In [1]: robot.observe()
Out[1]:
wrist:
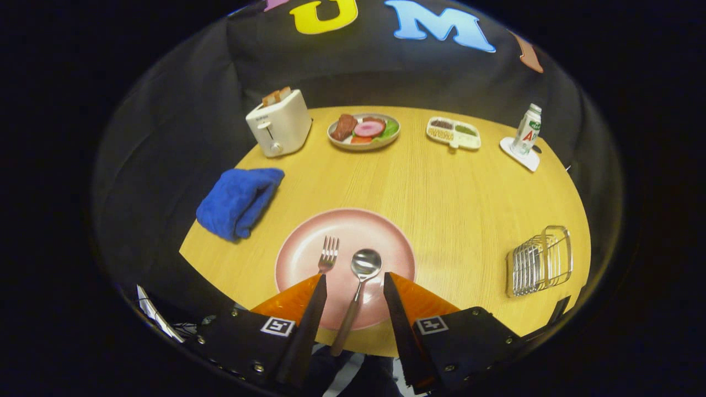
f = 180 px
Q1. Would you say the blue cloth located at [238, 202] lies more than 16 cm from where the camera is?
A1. yes

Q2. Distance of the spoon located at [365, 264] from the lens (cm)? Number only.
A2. 22.4

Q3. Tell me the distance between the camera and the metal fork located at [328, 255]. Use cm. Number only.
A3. 24.1

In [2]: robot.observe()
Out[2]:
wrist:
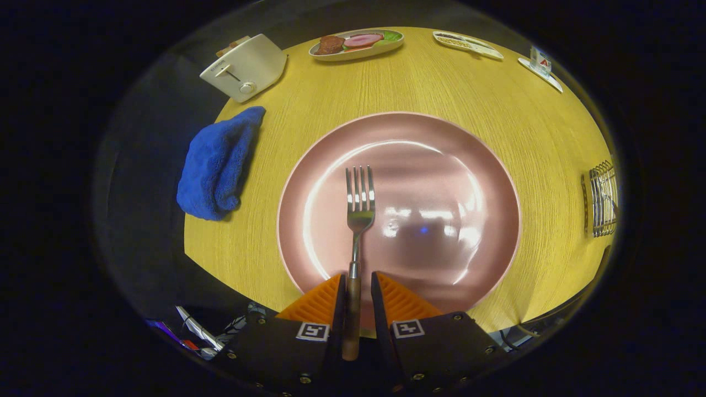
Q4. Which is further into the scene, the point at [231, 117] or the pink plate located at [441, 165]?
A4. point at [231, 117]

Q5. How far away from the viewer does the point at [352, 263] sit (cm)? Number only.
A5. 13.0

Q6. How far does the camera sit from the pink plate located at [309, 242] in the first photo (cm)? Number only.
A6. 25.5

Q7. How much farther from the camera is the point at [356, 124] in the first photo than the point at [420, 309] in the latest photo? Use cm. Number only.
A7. 38.1

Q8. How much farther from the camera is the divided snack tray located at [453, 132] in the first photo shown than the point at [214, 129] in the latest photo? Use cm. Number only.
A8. 27.0

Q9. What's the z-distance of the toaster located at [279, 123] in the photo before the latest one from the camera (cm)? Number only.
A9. 34.8

